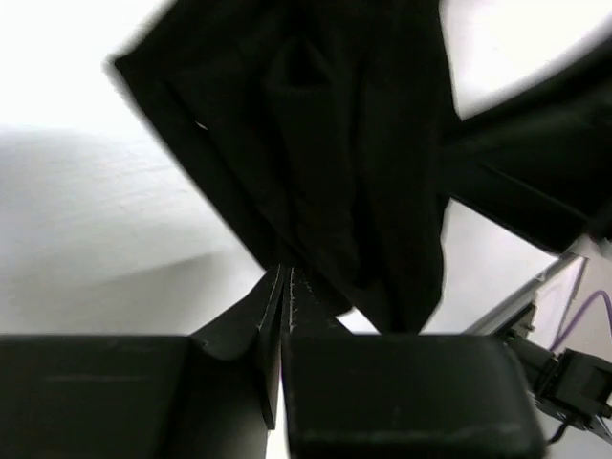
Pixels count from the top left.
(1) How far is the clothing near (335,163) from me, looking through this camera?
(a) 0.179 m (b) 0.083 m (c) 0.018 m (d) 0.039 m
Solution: a
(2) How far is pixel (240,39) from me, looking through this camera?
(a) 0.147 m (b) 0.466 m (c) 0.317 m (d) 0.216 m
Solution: a
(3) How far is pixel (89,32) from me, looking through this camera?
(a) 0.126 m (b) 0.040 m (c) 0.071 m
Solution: a
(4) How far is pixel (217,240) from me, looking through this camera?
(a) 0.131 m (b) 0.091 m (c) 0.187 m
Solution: c
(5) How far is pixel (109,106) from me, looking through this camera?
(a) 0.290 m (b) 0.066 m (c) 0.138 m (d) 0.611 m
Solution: c
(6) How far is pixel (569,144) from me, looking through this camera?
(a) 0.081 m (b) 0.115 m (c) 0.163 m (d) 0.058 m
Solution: c
